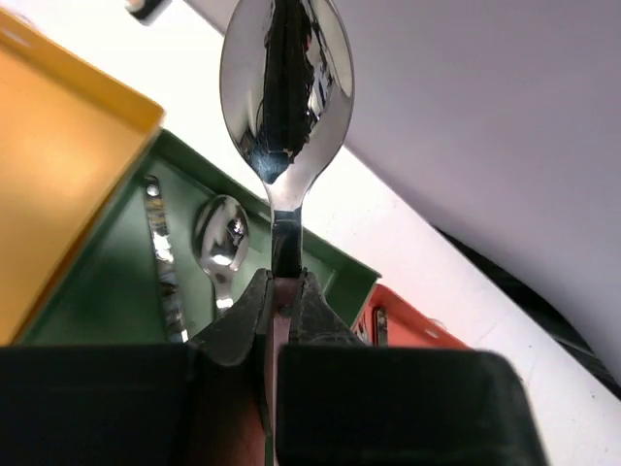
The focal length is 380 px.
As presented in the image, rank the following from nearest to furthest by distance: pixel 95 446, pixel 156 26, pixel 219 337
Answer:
pixel 95 446, pixel 219 337, pixel 156 26

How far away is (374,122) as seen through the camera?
1.017 feet

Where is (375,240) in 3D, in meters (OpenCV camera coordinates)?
(0.071, 0.003, 0.370)

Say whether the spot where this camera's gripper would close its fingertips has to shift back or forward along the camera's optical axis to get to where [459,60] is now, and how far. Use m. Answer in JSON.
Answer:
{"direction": "forward", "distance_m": 0.066}

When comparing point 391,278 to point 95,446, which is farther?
point 391,278

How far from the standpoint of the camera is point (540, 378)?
470 mm

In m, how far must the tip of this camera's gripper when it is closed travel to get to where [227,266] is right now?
0.154

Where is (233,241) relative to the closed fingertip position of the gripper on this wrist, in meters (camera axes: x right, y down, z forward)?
(-0.048, -0.013, 0.142)

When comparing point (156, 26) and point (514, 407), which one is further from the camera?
point (156, 26)

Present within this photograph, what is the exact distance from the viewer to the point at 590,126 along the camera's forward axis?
0.683 feet

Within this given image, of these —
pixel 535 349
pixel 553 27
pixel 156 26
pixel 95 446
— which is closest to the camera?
pixel 95 446

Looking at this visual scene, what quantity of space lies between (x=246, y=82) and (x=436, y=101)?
0.175 metres

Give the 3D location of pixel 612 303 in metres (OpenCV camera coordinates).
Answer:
(0.301, 0.065, 0.366)

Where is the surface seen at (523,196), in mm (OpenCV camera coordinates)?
(171, -31, 292)

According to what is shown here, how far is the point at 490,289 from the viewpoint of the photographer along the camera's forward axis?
0.436 meters

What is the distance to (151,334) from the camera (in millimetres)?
283

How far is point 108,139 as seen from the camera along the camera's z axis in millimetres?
274

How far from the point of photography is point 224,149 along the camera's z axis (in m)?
0.311

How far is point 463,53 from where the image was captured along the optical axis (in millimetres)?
210

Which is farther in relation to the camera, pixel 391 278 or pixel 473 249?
pixel 473 249

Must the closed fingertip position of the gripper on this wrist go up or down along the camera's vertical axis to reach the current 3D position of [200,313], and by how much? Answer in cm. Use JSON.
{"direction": "down", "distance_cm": 4.3}

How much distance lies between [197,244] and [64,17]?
18.4 centimetres

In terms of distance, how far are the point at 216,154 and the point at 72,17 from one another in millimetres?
136

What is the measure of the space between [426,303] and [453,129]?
0.194m

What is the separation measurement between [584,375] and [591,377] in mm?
16

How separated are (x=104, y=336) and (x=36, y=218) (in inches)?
3.66

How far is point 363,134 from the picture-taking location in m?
0.331
